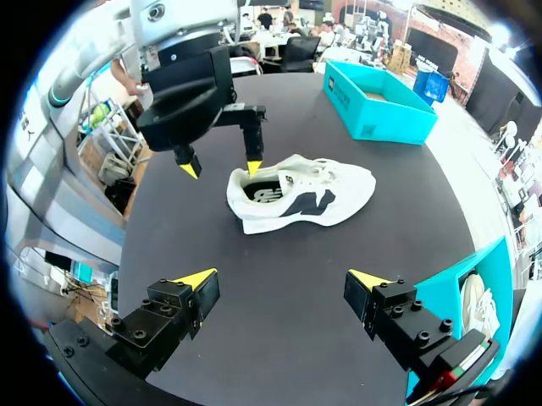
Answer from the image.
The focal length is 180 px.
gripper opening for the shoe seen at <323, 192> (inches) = 4.6
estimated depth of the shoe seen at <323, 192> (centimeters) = 28.7
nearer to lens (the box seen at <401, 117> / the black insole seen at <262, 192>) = black insole
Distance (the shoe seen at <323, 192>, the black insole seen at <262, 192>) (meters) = 0.109
